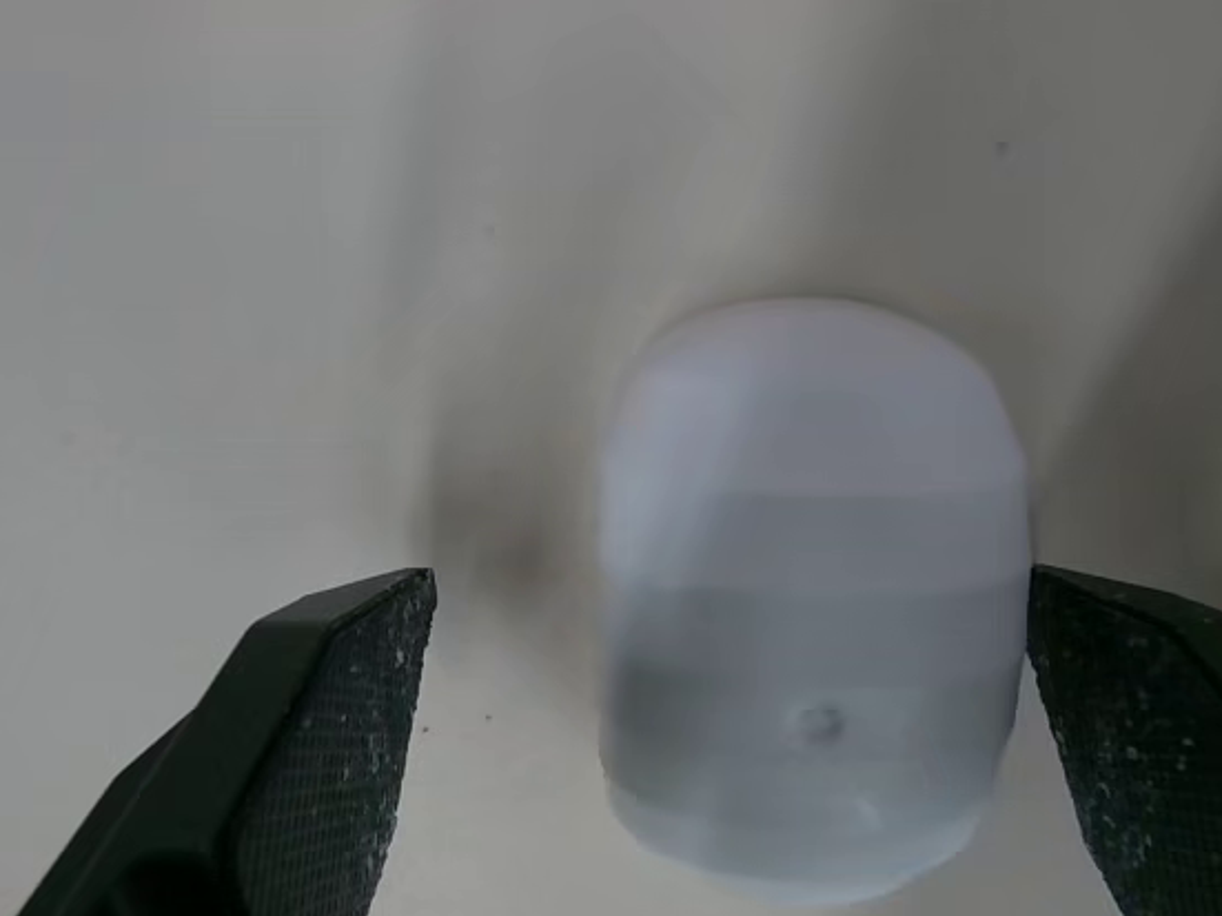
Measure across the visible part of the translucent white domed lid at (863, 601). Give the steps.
Actual size ≈ 4.4 cm
Opposite edges: (606, 601), (1027, 601)
Size in pixels = 1027 - 606 = 421 px
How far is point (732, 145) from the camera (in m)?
0.091
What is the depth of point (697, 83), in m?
0.089
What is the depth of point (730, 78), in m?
0.089
